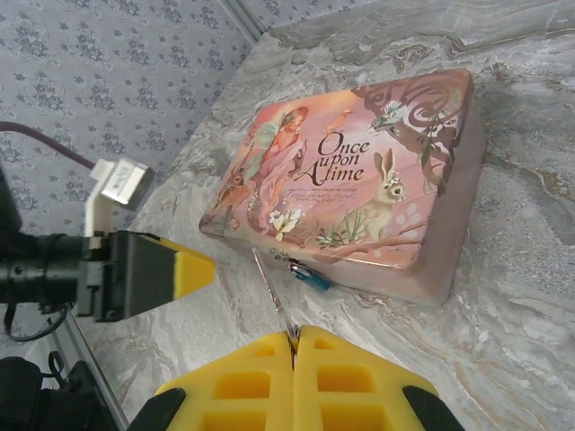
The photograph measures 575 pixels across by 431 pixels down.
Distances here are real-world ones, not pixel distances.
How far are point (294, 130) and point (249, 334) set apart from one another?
0.223m

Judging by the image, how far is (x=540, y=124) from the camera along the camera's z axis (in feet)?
1.013

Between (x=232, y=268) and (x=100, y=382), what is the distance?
25.6 cm

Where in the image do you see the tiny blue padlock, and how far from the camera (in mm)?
(312, 276), 323 mm

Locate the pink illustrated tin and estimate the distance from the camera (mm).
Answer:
(360, 171), 286 mm

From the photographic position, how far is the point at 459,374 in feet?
0.818

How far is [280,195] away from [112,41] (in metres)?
0.557

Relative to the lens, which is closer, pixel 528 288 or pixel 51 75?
pixel 528 288

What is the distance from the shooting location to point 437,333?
271 millimetres

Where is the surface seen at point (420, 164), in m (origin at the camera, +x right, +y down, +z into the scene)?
(0.096, -0.037, 0.255)

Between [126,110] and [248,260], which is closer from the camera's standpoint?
[248,260]

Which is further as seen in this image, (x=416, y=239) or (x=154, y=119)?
(x=154, y=119)

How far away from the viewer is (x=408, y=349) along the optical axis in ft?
0.912

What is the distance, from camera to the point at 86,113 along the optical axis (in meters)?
0.656

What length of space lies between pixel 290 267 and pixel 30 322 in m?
0.632

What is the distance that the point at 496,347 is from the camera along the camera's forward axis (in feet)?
0.803

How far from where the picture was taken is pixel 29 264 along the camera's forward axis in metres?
0.269

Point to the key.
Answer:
[272, 292]

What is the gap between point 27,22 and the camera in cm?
57.3

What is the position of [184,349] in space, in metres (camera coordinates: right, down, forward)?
(-0.126, 0.162, 0.424)
